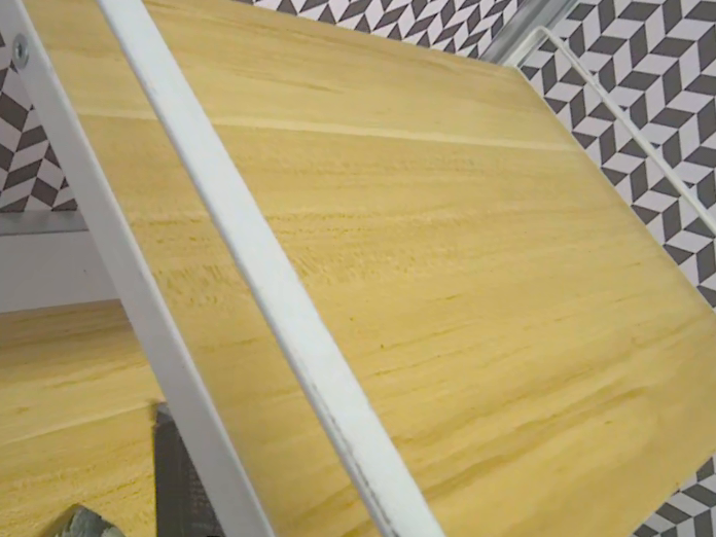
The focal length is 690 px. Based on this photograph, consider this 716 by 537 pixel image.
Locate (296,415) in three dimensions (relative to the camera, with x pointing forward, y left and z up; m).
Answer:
(0.142, 0.013, -0.028)

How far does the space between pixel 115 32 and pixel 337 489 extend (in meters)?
0.097

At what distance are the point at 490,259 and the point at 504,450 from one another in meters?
0.074

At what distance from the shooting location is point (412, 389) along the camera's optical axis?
6.83 inches

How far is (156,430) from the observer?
31.0 centimetres

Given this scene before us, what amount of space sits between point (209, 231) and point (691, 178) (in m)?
0.692

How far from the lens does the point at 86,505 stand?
0.882ft

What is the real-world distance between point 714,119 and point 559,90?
5.94 inches

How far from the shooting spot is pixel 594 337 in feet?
0.836

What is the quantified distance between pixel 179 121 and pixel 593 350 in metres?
0.170

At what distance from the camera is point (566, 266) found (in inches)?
10.80

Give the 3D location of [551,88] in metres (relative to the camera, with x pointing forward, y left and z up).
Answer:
(0.809, -0.206, 0.186)

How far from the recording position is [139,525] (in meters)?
0.280

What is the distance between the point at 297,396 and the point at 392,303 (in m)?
0.052

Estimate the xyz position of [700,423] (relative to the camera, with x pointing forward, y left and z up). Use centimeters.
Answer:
(26.9, -11.6, -5.1)

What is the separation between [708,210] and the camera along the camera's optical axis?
2.428 feet

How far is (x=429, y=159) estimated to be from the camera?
0.255 m

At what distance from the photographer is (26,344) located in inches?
11.40
